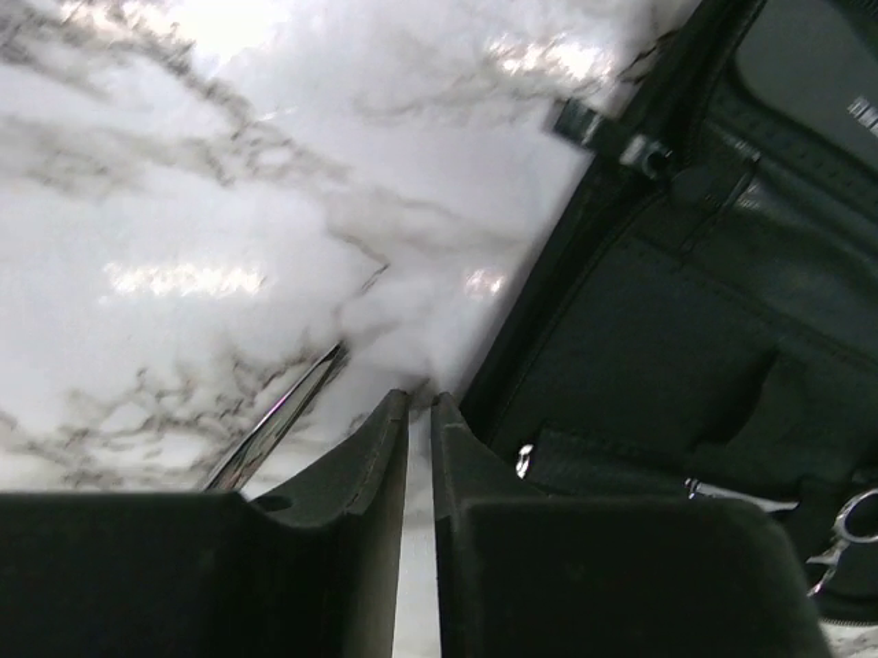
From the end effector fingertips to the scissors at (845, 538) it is seventeen centimetres.
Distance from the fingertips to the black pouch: eight centimetres.
